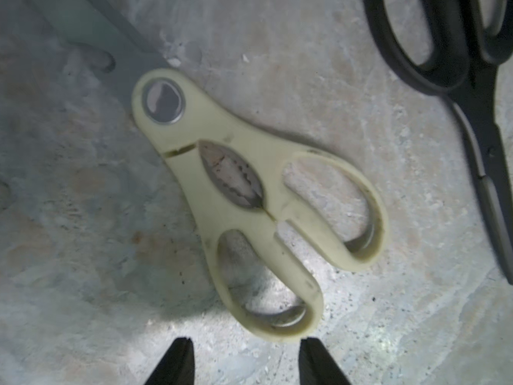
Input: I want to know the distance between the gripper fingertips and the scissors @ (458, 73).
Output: 14.5 centimeters
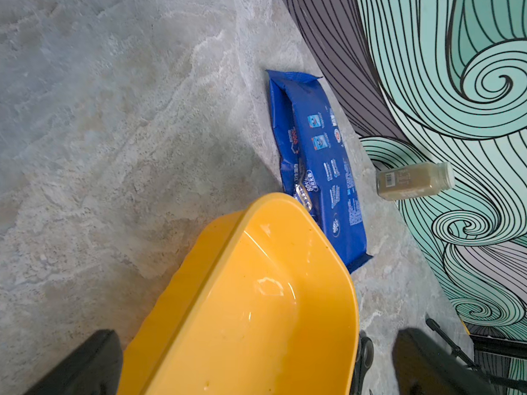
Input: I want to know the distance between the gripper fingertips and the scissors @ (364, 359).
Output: 34.4 centimeters
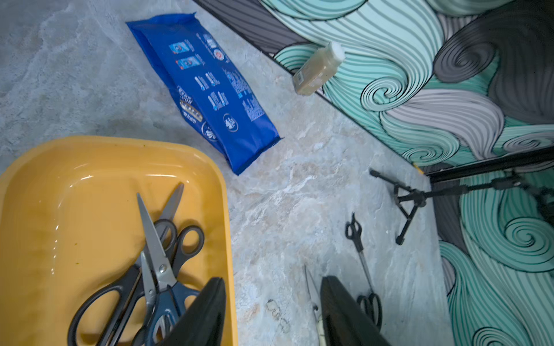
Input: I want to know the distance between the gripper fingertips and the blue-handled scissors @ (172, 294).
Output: 16.7 centimeters
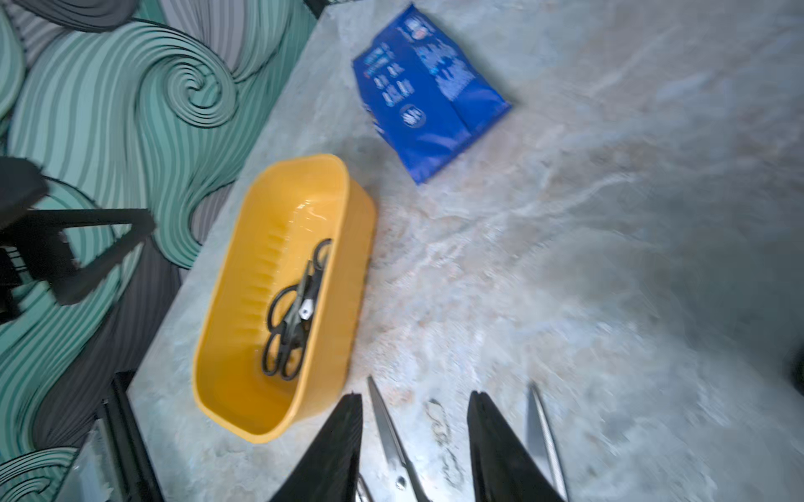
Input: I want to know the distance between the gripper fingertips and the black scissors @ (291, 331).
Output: 24.3 centimeters
